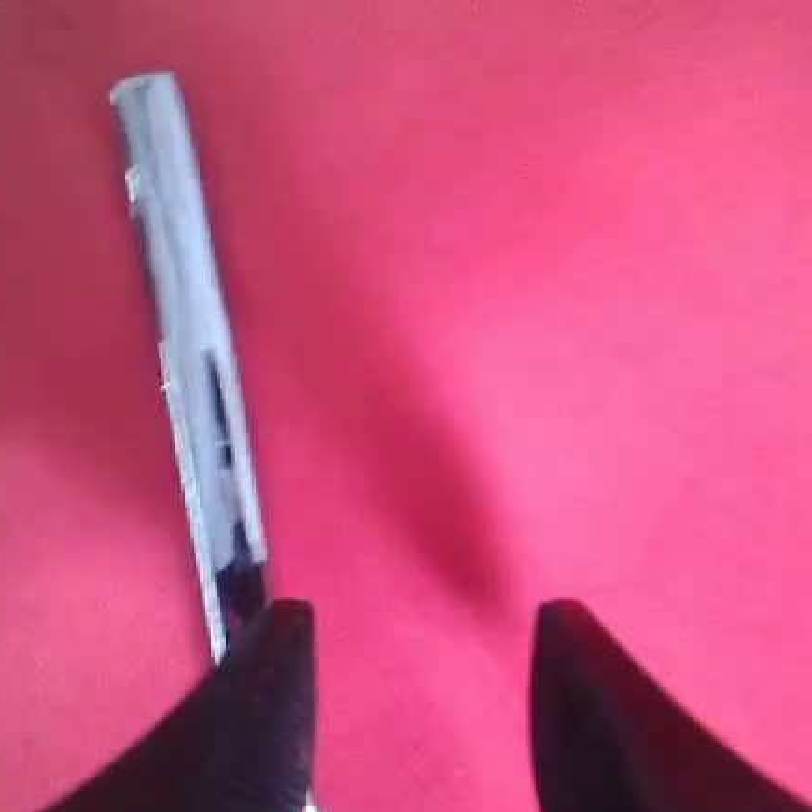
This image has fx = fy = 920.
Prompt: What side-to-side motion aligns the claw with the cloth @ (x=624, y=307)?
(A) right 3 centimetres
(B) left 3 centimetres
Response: A

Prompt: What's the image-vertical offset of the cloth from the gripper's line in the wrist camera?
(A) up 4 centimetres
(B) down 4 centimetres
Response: A

